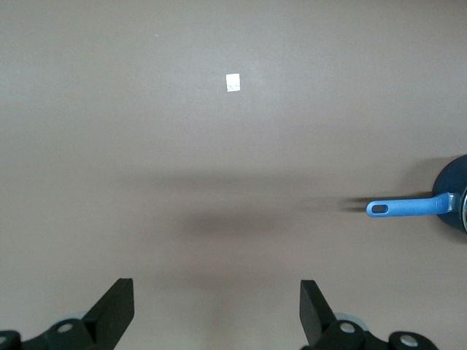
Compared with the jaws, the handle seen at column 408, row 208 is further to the right in the image.
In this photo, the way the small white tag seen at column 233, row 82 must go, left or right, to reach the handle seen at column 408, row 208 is right.
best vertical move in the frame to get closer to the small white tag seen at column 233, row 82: up
